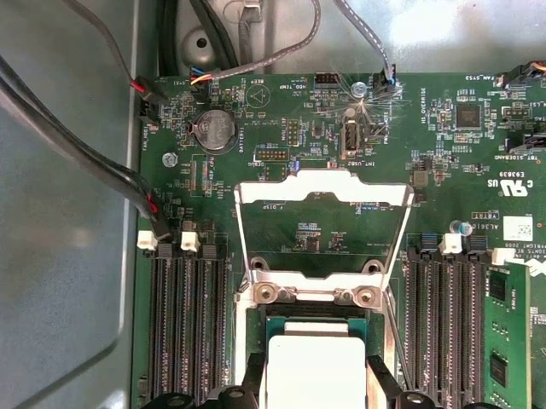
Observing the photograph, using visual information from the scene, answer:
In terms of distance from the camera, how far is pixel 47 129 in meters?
0.092

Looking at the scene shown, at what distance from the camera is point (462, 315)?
15.9 cm

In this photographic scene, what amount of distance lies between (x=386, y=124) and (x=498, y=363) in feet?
0.390

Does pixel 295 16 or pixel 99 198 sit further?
pixel 295 16

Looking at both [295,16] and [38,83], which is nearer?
[38,83]

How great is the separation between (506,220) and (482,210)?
0.040ft

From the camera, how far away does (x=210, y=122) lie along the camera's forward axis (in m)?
0.165

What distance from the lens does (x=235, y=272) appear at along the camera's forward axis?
0.557 feet

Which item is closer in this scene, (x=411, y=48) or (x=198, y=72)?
(x=198, y=72)

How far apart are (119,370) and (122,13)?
171mm

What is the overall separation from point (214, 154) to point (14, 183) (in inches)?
3.41

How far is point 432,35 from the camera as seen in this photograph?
188 millimetres

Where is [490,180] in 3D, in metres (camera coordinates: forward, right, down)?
(0.164, 0.107, -0.014)

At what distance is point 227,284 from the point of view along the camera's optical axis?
0.555 ft

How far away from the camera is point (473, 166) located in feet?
0.541

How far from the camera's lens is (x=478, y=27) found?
0.612 feet

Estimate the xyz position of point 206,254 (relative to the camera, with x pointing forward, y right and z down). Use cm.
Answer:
(16.0, -3.2, 2.1)
